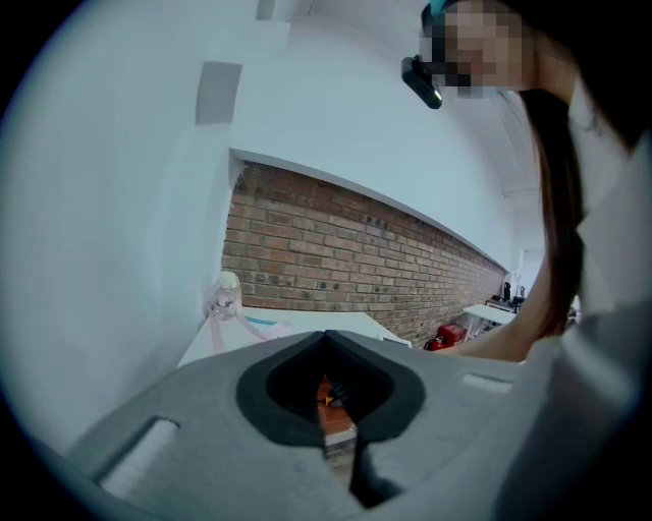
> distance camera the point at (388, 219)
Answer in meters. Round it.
0.94 meters
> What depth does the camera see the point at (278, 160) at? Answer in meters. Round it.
0.55 meters
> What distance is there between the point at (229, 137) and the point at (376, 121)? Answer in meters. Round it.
0.77 meters
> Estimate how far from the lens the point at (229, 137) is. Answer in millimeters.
438 millimeters
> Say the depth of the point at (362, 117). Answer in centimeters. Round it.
64 centimeters
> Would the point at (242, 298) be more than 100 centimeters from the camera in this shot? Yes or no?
no
